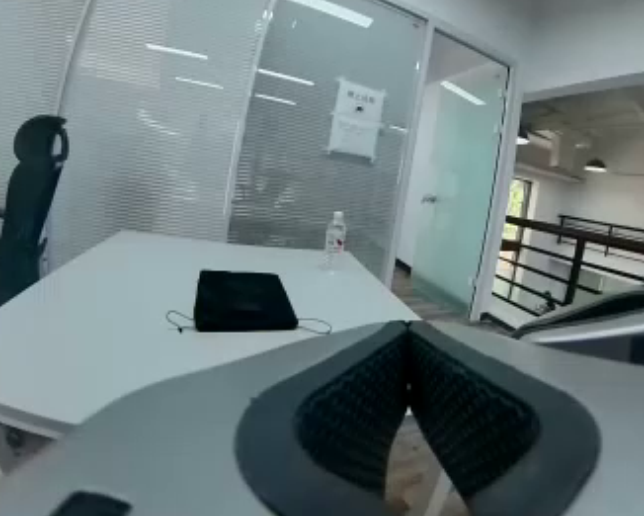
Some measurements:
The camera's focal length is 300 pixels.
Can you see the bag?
yes
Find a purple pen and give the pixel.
I don't see a purple pen.
